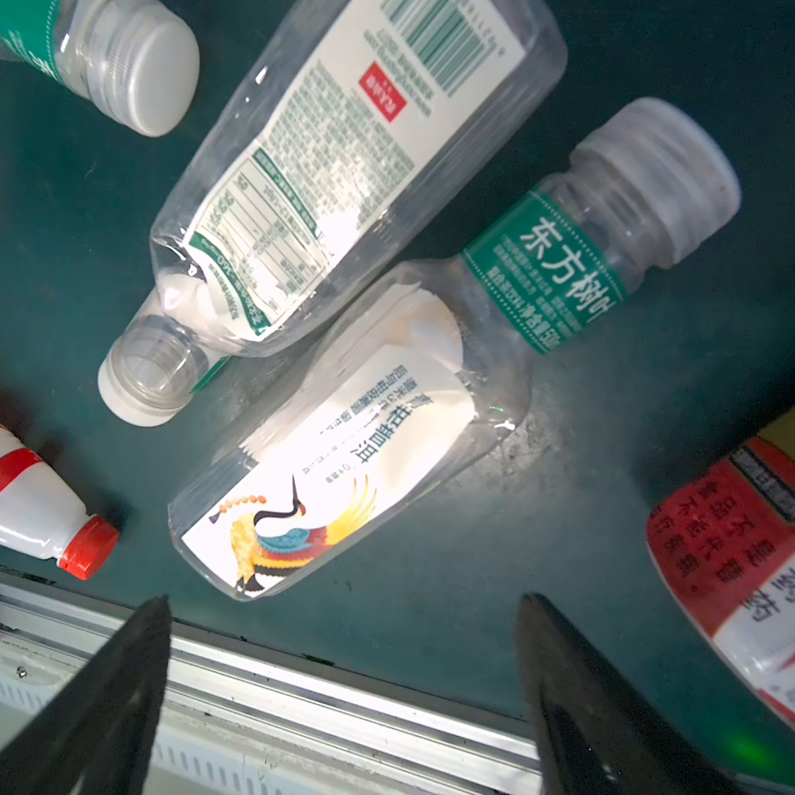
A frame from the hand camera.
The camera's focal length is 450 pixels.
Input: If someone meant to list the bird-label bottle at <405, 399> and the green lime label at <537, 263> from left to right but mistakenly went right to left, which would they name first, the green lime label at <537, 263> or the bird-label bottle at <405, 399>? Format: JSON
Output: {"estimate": "the green lime label"}
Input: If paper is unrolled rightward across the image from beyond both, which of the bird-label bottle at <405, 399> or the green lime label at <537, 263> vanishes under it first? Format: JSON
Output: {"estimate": "the bird-label bottle"}
